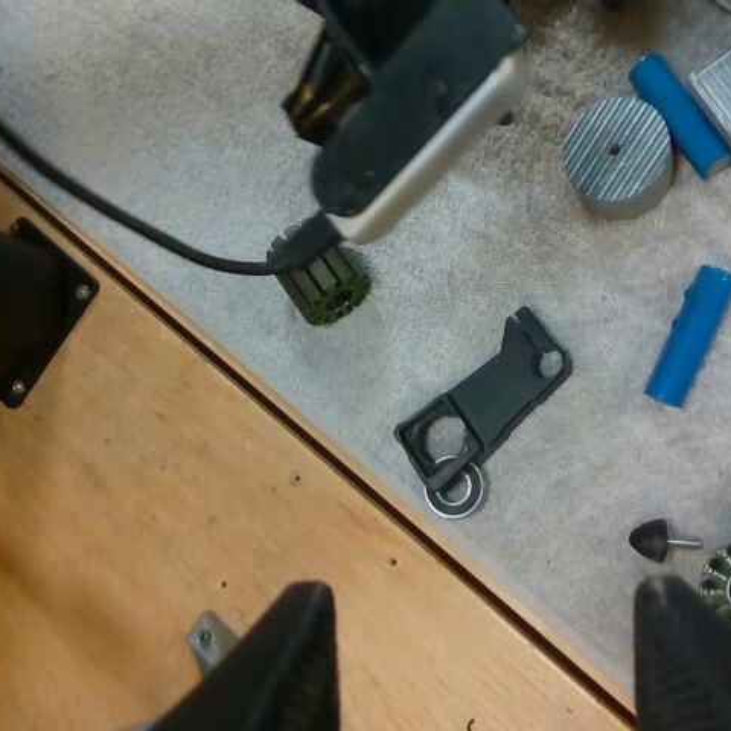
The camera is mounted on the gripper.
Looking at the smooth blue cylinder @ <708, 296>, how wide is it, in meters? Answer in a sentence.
The breadth of the smooth blue cylinder @ <708, 296> is about 0.019 m.
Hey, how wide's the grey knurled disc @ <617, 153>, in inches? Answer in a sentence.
The grey knurled disc @ <617, 153> has a width of 1.8 in.
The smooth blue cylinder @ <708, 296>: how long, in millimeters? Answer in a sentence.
Based on the photo, the length of the smooth blue cylinder @ <708, 296> is estimated at 65 mm.
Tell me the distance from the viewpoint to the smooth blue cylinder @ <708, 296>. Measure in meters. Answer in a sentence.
The estimated depth of the smooth blue cylinder @ <708, 296> from the camera is 0.418 m.
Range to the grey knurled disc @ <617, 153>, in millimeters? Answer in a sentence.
Measured from the camera, the grey knurled disc @ <617, 153> is 428 mm away.
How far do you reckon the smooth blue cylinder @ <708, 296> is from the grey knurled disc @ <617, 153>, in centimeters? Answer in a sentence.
A straight line from the smooth blue cylinder @ <708, 296> to the grey knurled disc @ <617, 153> would be 7.8 cm long.
